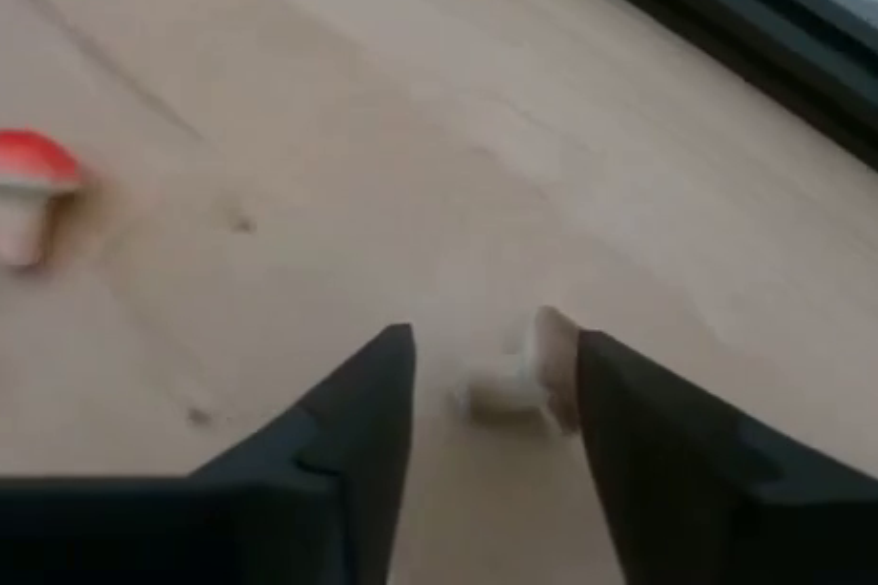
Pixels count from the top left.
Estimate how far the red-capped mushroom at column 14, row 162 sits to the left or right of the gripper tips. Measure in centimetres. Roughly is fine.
left by 12
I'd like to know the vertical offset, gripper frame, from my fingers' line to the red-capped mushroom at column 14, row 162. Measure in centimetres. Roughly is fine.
up by 2
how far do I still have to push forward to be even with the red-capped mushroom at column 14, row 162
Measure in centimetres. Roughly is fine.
6
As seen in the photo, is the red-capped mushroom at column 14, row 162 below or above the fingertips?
above
